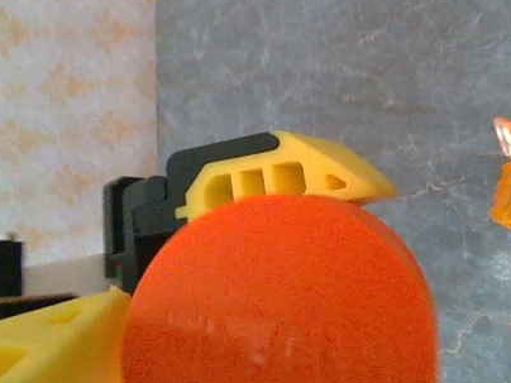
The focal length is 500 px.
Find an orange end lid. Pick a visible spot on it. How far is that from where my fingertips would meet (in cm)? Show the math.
Where the fingertips would meet: pixel (332, 315), depth ≈ 9.3 cm
Orange end lid: pixel (281, 322), depth ≈ 7.4 cm
Ahead = object depth - fingertip depth = 7.4 - 9.3 = -1.9 cm
Right of the fingertips ≈ -0.8 cm
Down from the fingertips ≈ -0.6 cm
Straight-line distance = sqrt(ahead^2 + right^2 + down^2) = sqrt((-1.9)^2 + (-0.8)^2 + (-0.6)^2) = 2.1 cm
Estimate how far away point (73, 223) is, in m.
0.71
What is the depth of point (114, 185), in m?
0.18
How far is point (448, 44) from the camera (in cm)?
32.5
